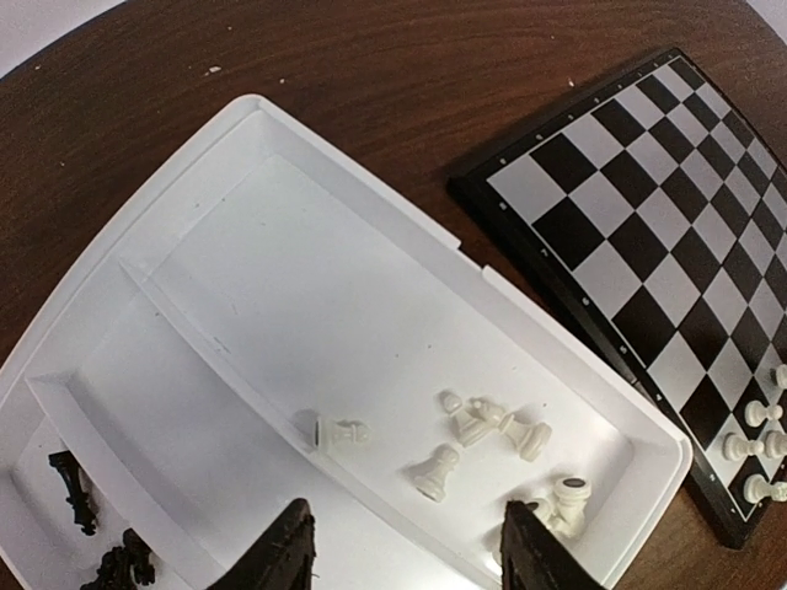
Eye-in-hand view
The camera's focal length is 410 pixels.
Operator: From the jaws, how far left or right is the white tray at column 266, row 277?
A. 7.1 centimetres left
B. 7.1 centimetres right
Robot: A
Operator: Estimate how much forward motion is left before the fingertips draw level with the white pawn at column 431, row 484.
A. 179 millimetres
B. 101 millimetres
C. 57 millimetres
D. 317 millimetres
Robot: C
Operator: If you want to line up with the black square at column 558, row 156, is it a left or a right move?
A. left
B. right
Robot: B
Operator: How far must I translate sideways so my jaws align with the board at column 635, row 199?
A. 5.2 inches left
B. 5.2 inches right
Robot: B
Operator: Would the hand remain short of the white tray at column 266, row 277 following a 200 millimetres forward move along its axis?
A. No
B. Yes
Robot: A
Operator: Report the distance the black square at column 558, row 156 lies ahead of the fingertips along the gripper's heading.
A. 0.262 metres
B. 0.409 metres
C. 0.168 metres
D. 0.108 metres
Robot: C
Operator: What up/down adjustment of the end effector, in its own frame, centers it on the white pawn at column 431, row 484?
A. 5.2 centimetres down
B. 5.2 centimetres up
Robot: A
